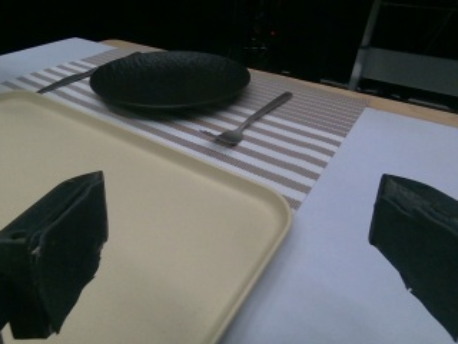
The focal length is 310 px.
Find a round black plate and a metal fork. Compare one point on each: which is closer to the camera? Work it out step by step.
Round black plate: at (162, 79), depth ≈ 43.5 cm
Metal fork: at (231, 136), depth ≈ 32.4 cm
Depths: 32.4 < 43.5
Answer: metal fork
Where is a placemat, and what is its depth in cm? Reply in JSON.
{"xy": [284, 152], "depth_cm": 30.4}
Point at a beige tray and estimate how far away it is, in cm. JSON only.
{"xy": [199, 221], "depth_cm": 22.5}
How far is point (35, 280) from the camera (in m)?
0.060
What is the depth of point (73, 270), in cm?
7.2
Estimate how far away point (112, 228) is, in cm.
21.9
